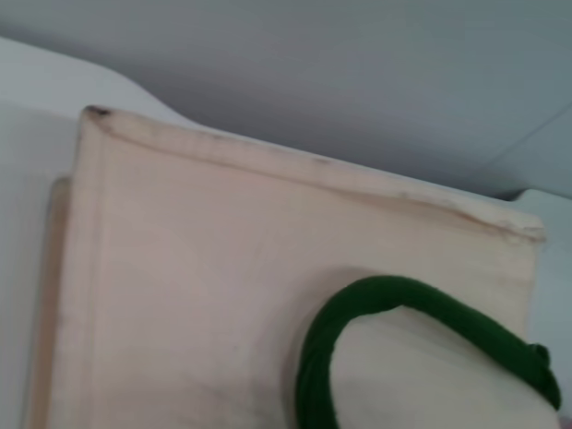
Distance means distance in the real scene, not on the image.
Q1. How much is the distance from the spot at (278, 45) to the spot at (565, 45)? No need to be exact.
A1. Just about 17 cm.

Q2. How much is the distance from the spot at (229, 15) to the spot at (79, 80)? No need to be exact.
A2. Just about 11 cm.

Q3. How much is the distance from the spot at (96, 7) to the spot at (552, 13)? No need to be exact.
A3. Just about 26 cm.

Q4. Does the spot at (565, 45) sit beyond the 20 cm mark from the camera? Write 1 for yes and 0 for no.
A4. 1

